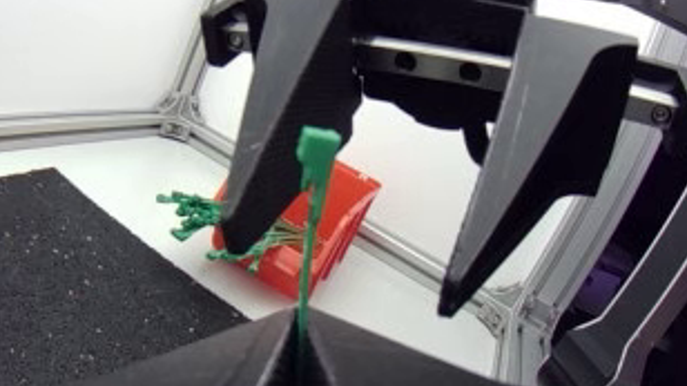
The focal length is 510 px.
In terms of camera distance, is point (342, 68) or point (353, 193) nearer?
point (342, 68)

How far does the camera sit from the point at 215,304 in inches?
19.15

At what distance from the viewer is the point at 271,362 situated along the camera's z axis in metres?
0.069

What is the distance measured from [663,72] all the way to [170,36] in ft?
2.760

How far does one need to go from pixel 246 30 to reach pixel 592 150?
11.7 centimetres

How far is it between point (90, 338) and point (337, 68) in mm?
332

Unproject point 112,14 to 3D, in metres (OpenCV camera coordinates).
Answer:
(-0.350, -0.275, 0.684)

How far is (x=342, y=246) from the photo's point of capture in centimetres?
65.0

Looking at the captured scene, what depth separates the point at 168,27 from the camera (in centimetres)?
81.1

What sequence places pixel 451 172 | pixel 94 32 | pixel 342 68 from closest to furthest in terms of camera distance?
pixel 342 68
pixel 94 32
pixel 451 172

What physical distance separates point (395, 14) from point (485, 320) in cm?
69.1

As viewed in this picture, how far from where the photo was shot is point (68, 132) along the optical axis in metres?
0.675

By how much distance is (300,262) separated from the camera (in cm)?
54.0

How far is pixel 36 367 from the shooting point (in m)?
0.301

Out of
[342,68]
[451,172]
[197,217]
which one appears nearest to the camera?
[342,68]

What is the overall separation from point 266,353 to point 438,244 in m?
0.766

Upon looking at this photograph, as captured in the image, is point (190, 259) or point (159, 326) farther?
point (190, 259)

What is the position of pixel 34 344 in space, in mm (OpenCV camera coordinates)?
(-230, 117, 318)

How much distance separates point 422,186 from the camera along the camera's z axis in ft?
2.665

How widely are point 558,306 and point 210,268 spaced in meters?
0.524

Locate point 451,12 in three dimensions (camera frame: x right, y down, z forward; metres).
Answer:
(0.032, -0.052, 0.138)

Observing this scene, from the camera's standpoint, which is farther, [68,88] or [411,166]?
[411,166]

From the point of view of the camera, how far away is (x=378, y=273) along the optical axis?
2.497ft
